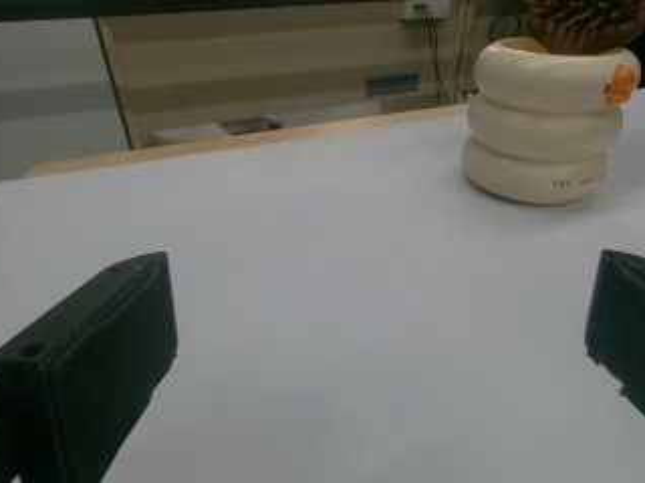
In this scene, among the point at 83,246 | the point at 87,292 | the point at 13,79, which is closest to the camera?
the point at 87,292

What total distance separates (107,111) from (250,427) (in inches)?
51.81

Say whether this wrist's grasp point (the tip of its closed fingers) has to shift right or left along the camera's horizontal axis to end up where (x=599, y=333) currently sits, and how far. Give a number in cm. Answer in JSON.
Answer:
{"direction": "right", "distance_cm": 4.1}

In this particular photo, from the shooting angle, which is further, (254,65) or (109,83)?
(254,65)

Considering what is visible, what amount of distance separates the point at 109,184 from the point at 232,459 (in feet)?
0.87

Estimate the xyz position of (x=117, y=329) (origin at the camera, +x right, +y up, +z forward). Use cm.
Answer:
(-3.2, -1.4, 7.0)

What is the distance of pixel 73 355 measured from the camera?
6.0 centimetres

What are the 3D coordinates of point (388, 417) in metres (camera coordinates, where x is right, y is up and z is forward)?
(0.025, -0.068, 0.166)

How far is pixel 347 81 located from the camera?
4.937 feet

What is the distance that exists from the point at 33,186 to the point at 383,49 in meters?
1.37

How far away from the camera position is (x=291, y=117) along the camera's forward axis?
4.913 feet

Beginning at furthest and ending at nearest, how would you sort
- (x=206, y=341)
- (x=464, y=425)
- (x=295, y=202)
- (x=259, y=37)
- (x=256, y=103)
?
(x=256, y=103)
(x=259, y=37)
(x=295, y=202)
(x=206, y=341)
(x=464, y=425)

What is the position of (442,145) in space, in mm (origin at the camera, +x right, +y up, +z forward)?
(112, 89, 404)

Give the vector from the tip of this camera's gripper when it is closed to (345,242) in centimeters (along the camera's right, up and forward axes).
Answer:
(0.1, 0.6, 15.8)

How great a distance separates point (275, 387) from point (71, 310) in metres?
0.12

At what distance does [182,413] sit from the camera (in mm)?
171

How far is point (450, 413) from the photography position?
167 mm

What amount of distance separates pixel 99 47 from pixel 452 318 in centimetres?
129.3

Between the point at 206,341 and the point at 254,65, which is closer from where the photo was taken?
the point at 206,341

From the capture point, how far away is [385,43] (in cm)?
148.0

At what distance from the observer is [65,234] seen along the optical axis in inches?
11.23

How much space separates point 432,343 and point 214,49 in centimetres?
131.5

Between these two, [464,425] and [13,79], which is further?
[13,79]

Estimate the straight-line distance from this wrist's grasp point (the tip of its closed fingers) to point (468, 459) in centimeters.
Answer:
8.9

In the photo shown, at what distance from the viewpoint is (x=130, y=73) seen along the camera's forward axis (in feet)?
4.11

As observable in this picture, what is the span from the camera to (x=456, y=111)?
0.56 m

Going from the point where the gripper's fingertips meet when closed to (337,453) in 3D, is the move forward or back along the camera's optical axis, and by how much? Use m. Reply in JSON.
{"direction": "forward", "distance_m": 0.042}
